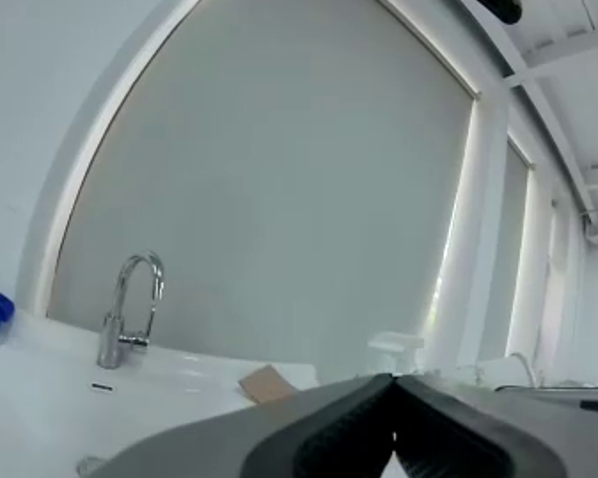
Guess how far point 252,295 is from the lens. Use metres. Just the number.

0.918

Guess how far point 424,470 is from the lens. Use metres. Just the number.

0.067

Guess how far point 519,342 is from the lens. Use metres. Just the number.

1.573

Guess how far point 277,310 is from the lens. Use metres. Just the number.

0.949

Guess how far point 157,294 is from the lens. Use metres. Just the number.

0.486

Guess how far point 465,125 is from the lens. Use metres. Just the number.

1.471

